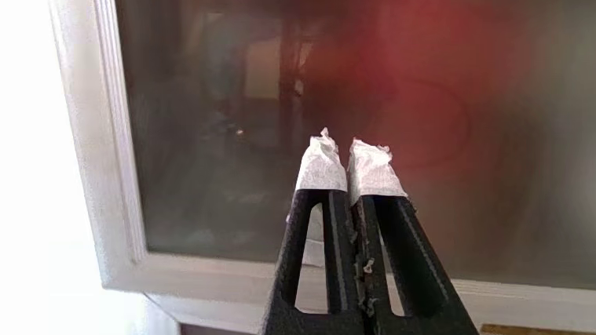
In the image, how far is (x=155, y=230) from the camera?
0.365m

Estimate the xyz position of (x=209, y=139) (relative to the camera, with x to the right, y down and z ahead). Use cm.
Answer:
(-5.8, -1.8, 33.1)

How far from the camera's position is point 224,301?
1.240 ft

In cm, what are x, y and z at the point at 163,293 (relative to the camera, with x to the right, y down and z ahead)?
(-10.3, 9.7, 38.3)

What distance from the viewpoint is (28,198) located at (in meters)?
0.647

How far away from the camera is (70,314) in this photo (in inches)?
29.28

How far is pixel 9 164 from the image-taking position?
24.62 inches

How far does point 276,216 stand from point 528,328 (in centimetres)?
19.3

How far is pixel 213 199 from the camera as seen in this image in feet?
1.141

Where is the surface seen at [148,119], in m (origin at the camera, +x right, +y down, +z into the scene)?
(-0.096, -0.031, 0.325)

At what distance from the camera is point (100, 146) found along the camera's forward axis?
0.324 metres

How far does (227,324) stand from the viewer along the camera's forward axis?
0.389 m

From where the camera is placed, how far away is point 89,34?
0.964 ft
